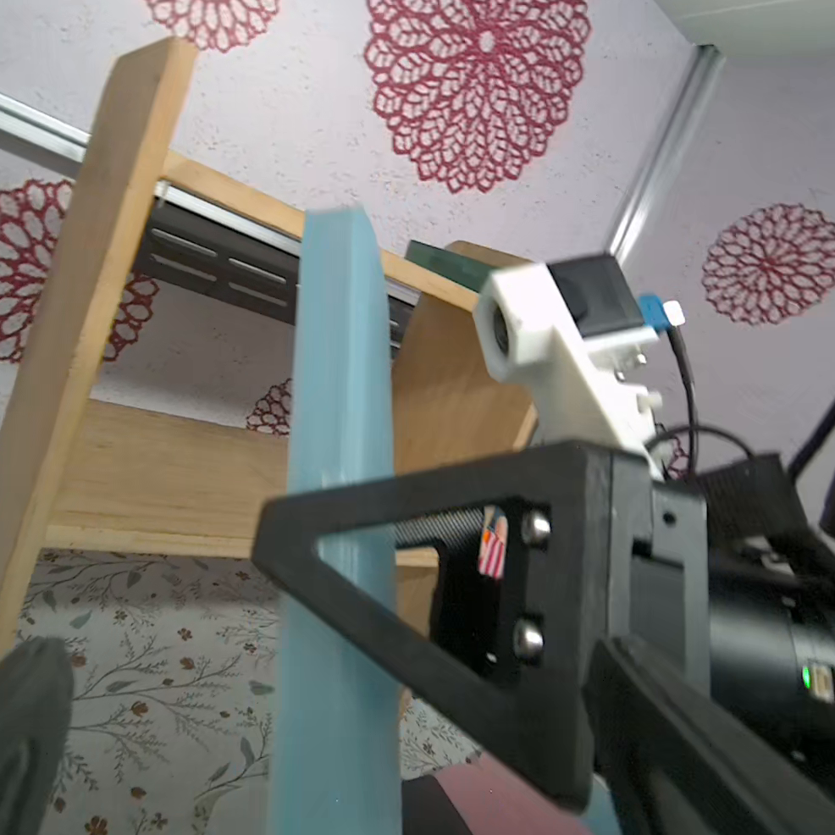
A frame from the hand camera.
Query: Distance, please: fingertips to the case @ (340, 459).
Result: 54 mm
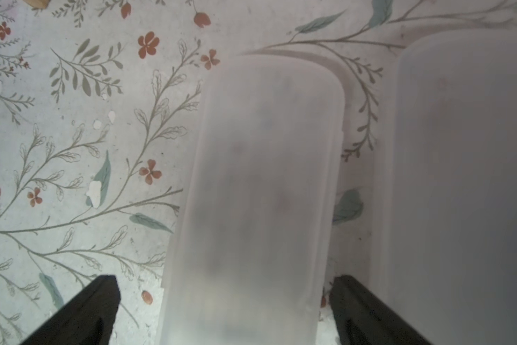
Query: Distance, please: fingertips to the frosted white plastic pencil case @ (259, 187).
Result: 55 mm
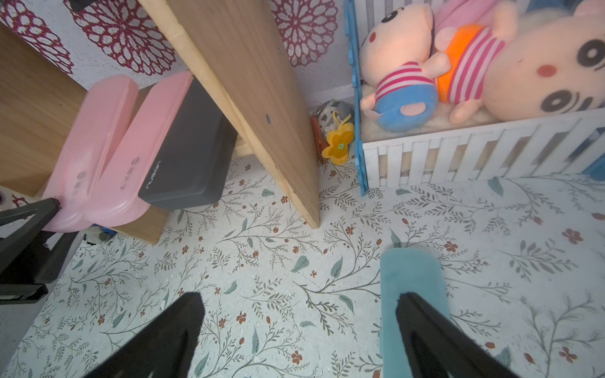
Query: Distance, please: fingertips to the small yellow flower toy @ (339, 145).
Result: 334 mm
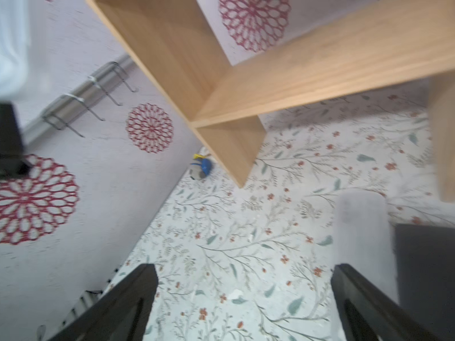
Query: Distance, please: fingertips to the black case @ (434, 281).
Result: 261 mm
